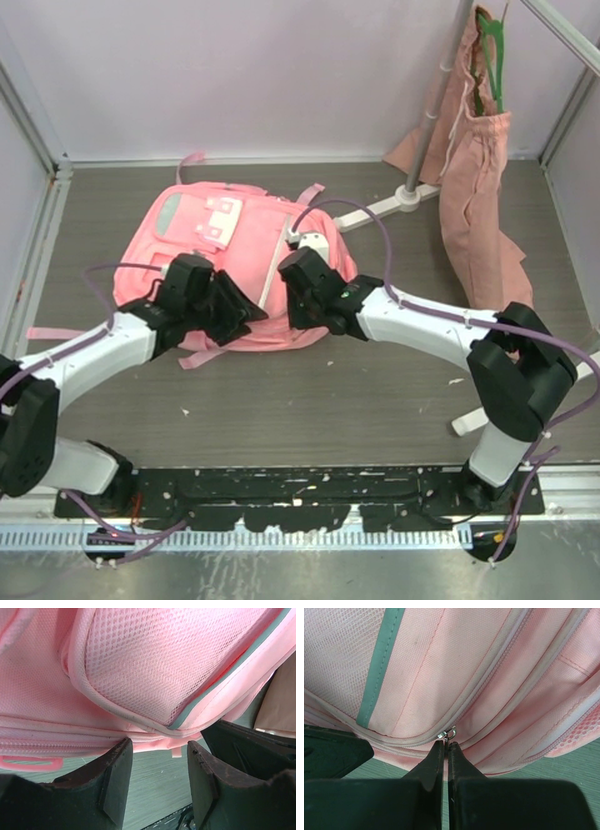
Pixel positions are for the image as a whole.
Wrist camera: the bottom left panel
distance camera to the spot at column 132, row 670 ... 9.7 centimetres
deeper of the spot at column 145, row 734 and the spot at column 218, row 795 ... the spot at column 145, row 734
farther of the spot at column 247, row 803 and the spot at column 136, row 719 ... the spot at column 136, row 719
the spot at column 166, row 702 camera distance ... 12.1 centimetres
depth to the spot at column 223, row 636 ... 10.6 centimetres
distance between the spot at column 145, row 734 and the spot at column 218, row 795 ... 9.6 centimetres
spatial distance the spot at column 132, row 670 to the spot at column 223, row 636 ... 5.4 centimetres
